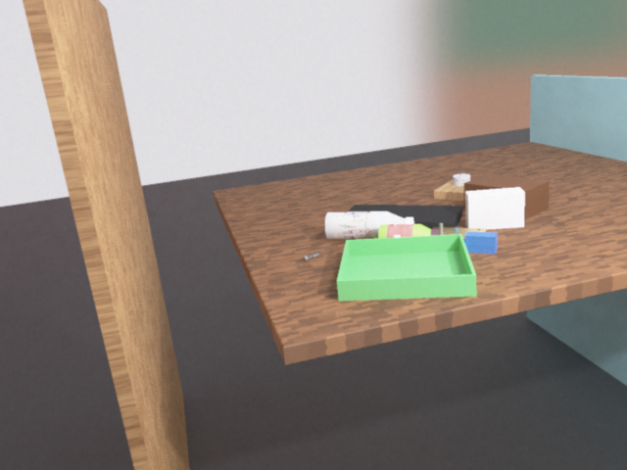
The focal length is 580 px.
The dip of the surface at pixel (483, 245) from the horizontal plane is 90°.
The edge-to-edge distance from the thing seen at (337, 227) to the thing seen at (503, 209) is 0.11 m.
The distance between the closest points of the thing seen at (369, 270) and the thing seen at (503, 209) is 0.12 m.
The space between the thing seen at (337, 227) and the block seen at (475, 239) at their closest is 0.11 m.
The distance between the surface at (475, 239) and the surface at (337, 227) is 0.28 m.
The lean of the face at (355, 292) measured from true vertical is 0°.
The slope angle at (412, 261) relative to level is 0°.
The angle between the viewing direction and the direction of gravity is 72°.
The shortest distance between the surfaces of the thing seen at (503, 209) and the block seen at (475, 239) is 0.10 m.
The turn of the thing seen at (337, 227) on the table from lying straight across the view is 15°.
